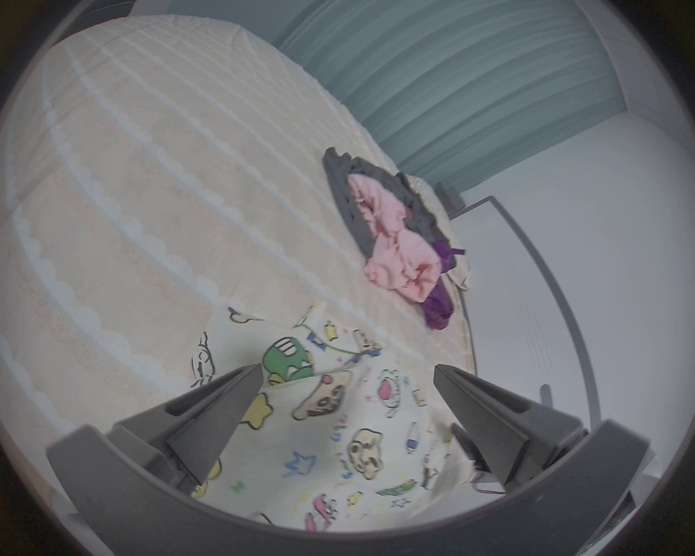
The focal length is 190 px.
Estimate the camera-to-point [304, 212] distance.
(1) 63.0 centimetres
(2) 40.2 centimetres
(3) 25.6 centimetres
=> (3)
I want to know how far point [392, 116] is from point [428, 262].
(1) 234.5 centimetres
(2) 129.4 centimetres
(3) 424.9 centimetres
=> (2)
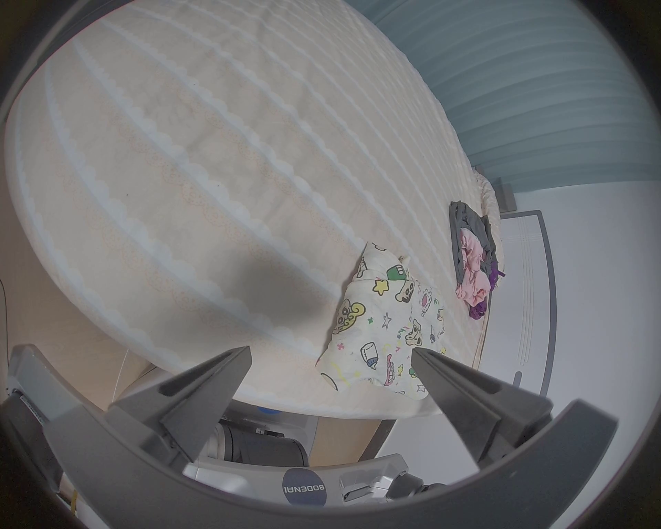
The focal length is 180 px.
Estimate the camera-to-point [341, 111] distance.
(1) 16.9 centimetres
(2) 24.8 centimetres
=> (2)
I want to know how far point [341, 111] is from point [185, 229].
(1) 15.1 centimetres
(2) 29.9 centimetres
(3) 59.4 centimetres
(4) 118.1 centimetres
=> (2)
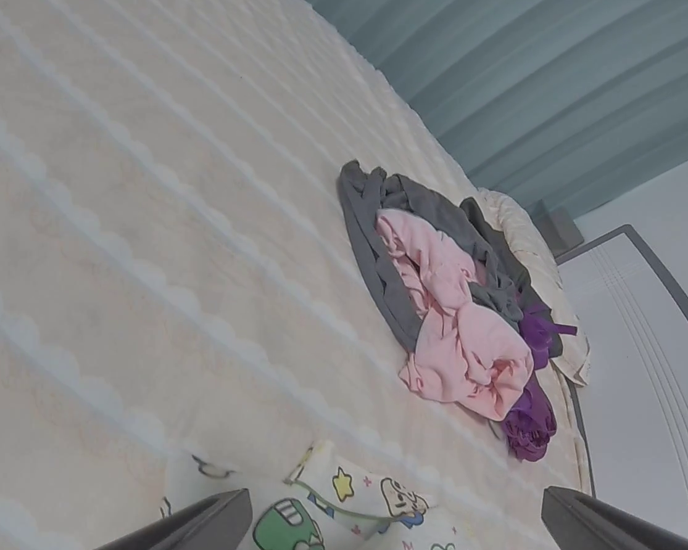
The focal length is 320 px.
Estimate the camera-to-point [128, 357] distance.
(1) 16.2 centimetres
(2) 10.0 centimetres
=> (1)
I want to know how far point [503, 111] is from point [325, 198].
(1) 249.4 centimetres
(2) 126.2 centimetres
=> (2)
